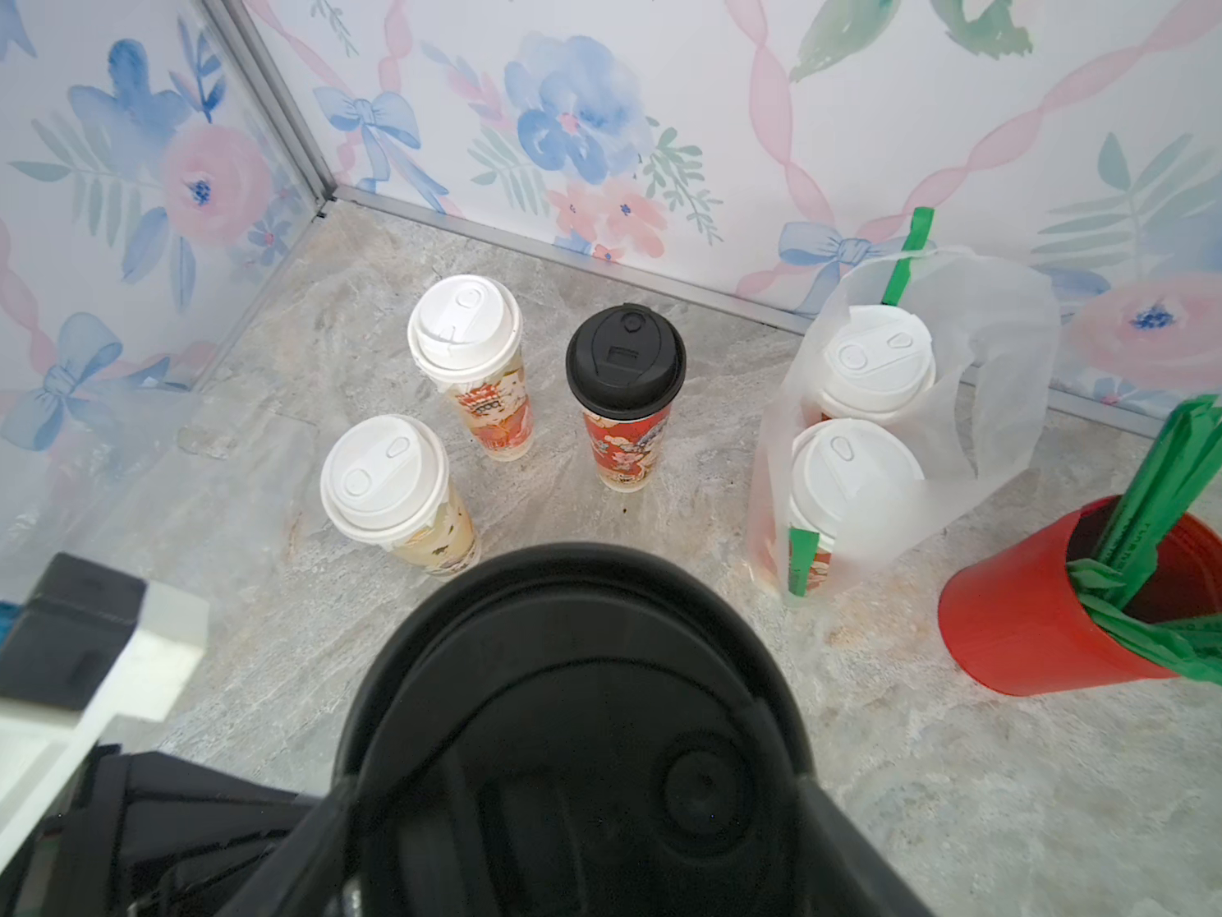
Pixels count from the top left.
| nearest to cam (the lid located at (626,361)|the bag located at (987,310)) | the bag |
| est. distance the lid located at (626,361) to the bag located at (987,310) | 21.8 centimetres |
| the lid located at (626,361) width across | 8.6 centimetres |
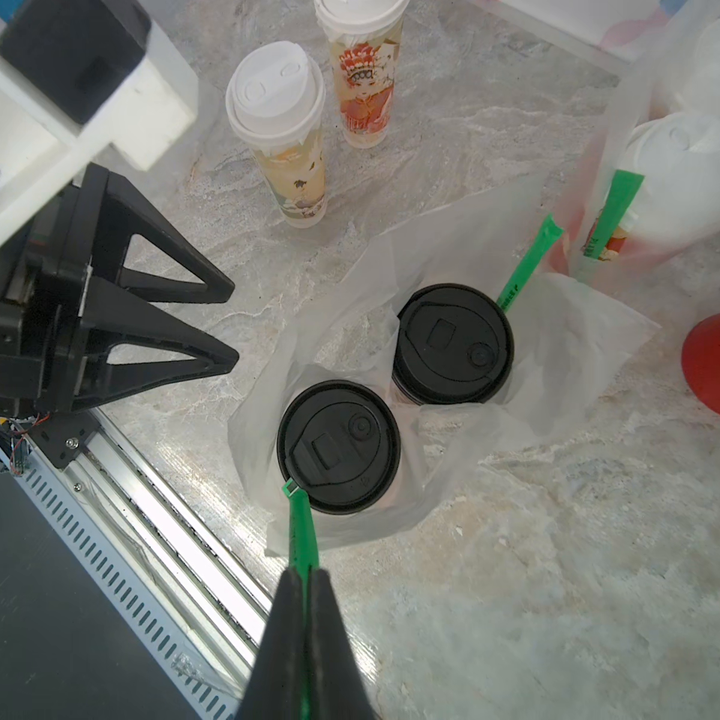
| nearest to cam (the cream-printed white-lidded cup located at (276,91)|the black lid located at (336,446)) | the black lid |
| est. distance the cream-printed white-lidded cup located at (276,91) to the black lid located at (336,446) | 28.6 centimetres |
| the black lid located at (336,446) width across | 8.7 centimetres |
